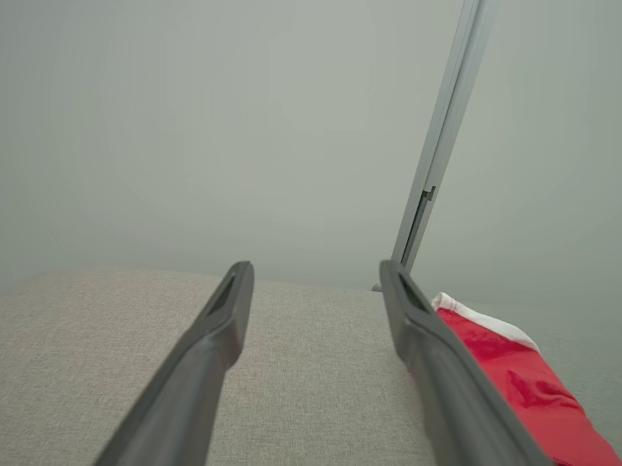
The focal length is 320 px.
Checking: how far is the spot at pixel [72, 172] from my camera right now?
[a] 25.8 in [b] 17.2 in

a

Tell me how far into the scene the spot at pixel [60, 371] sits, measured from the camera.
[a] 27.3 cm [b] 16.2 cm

a

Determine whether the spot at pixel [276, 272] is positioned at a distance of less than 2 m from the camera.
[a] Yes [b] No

a

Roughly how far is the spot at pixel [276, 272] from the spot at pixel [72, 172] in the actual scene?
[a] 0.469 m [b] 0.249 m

a

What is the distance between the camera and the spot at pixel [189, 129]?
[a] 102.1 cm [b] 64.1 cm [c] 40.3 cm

b

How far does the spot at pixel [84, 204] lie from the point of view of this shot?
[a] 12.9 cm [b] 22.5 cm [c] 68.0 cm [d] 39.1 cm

c

